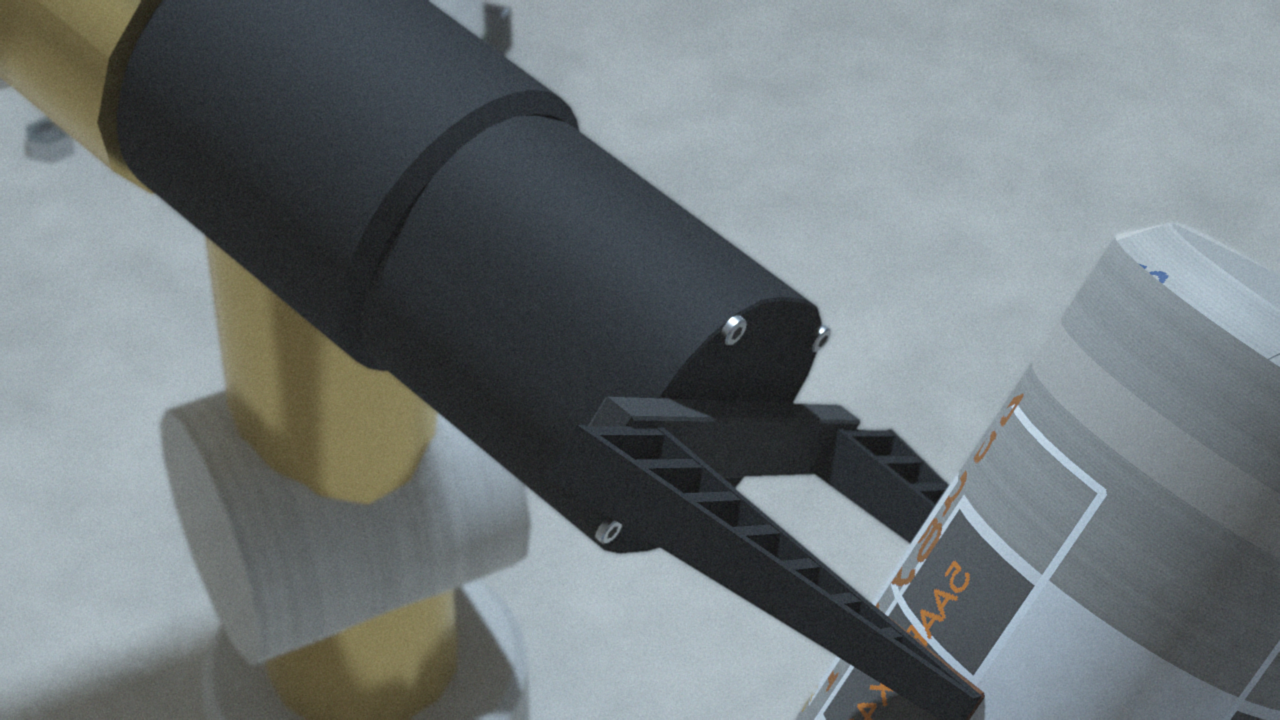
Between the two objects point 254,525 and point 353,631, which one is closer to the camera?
point 254,525

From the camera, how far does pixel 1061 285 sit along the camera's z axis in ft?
3.322

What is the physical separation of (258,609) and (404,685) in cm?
8.1

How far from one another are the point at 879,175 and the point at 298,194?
2.212ft

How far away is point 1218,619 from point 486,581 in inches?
22.06

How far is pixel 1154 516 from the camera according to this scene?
0.345 meters

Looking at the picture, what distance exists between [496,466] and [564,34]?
0.455 meters

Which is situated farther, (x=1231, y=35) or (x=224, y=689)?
(x=1231, y=35)

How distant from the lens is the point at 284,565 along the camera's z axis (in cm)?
71.5

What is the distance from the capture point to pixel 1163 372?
34.5cm

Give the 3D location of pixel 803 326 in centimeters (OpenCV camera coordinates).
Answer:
(2.8, -0.6, 41.5)

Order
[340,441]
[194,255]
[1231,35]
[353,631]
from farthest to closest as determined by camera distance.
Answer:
[1231,35] → [194,255] → [353,631] → [340,441]

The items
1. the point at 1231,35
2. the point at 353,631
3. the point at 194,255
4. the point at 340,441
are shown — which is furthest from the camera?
the point at 1231,35

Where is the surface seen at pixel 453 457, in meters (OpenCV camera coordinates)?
(-0.056, 0.029, 0.734)

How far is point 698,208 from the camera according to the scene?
41.46 inches

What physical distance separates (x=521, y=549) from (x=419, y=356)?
352mm

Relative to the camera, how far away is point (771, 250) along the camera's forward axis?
3.383 ft

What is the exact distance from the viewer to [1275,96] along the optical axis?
111.3 cm

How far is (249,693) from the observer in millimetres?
802

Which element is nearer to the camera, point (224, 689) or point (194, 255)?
point (224, 689)

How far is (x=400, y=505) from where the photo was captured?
728 millimetres

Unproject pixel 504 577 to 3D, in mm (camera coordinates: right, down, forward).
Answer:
(-49, 78, 889)

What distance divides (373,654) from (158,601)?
0.144 meters
